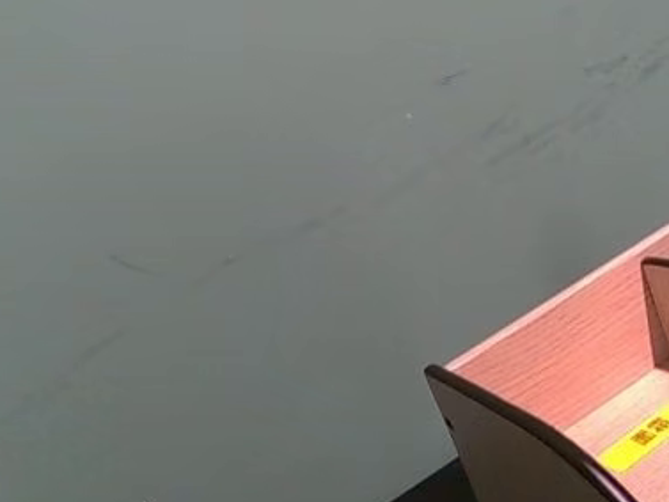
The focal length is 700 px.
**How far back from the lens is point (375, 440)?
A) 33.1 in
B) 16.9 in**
B

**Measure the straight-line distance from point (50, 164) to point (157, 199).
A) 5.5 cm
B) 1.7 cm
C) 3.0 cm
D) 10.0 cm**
A

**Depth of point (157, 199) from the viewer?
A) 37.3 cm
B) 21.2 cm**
A

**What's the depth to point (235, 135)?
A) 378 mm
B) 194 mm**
A

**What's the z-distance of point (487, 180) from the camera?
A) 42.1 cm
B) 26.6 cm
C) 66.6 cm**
A

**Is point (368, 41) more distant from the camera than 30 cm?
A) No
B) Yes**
B

